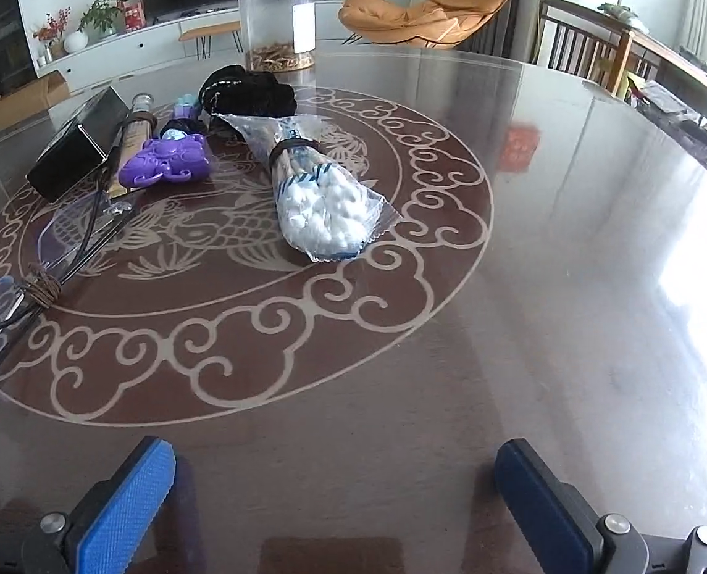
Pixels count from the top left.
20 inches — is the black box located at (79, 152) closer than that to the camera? Yes.
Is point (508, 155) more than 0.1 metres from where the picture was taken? Yes.
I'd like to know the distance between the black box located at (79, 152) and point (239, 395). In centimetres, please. About 20.4 centimetres.
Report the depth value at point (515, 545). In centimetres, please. The camera is 9.2 centimetres from point (515, 545).
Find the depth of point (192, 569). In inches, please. 3.3 inches or so.
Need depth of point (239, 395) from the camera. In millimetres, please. Maybe 125 millimetres.
